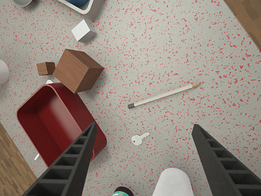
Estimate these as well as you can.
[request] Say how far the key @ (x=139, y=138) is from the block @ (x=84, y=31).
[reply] 0.241 meters.
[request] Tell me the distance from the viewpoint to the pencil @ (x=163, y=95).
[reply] 0.290 meters.
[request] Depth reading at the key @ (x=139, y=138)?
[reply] 0.327 meters.
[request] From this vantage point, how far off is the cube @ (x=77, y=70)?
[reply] 0.279 meters.
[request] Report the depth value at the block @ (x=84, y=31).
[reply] 0.297 meters.
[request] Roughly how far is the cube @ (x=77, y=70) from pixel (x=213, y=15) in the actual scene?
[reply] 0.247 meters.
